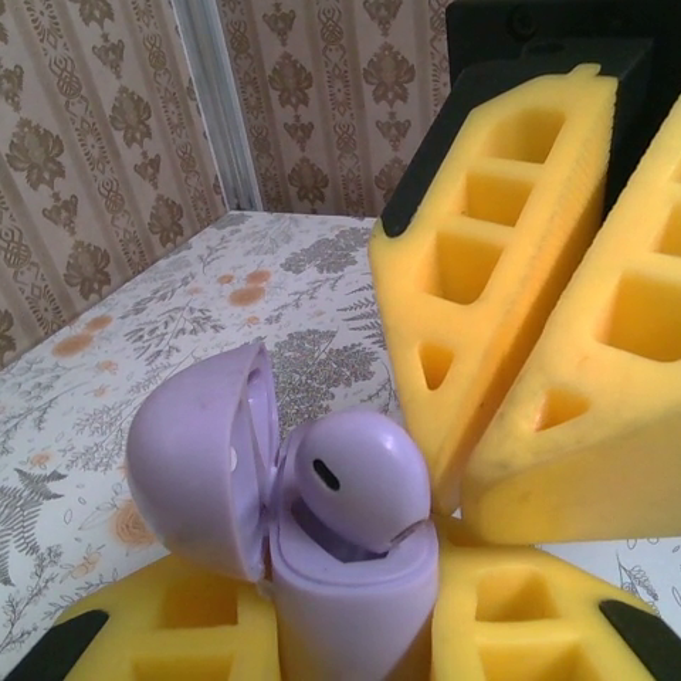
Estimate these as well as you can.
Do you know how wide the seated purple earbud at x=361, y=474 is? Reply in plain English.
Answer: The physical width of the seated purple earbud at x=361, y=474 comes out to 14mm.
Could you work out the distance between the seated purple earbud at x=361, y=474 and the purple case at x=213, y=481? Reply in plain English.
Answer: The seated purple earbud at x=361, y=474 and the purple case at x=213, y=481 are 16mm apart.
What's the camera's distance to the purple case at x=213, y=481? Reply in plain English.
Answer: The picture puts the purple case at x=213, y=481 at a depth of 56mm.
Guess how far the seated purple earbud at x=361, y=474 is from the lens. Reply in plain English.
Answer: The seated purple earbud at x=361, y=474 is at a depth of 60mm.
